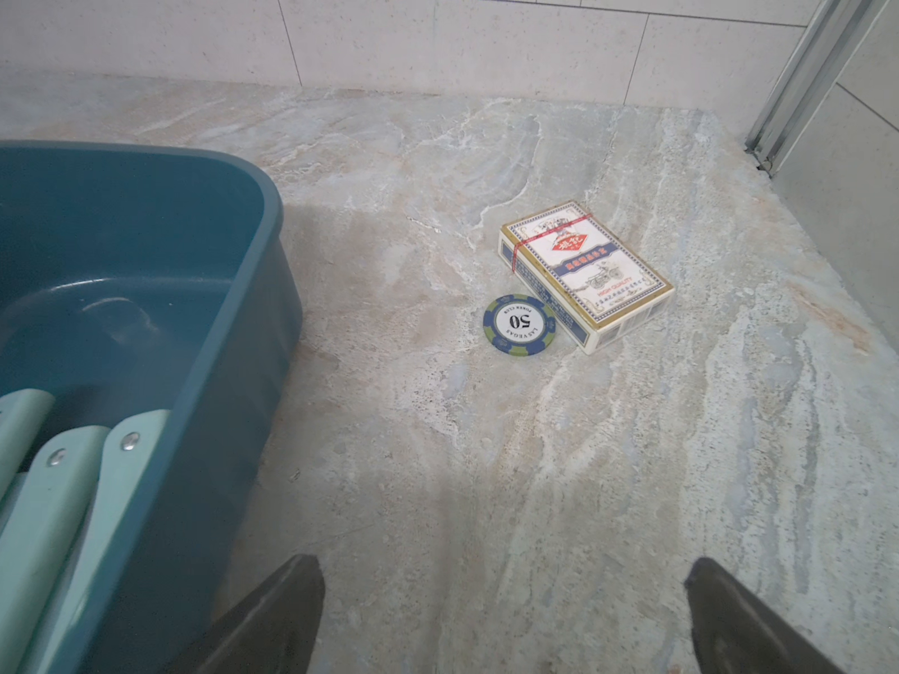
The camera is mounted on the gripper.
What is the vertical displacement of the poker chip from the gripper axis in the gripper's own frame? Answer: up: 0.9 centimeters
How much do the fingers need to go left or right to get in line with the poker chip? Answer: right: 0.7 centimeters
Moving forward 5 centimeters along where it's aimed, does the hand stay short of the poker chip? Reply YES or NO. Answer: YES
